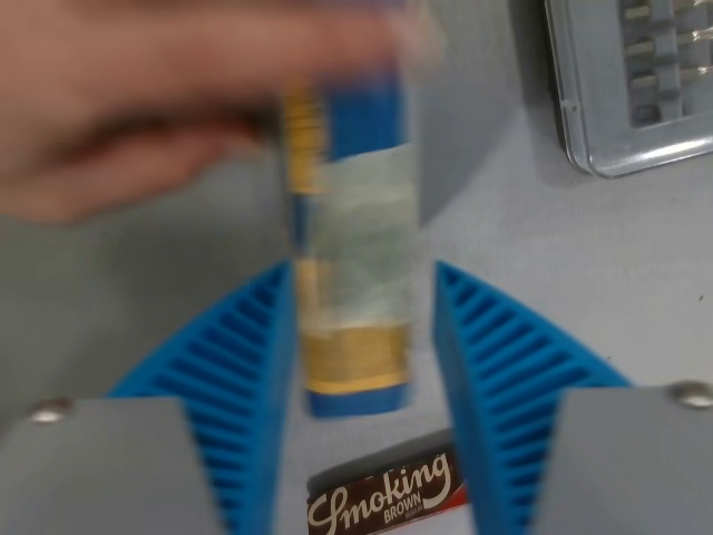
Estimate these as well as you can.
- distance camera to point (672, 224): 0.230 m
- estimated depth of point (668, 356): 0.249 m
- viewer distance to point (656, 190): 0.226 m
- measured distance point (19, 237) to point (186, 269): 0.056 m
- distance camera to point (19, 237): 0.231 m
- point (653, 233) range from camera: 0.231 m
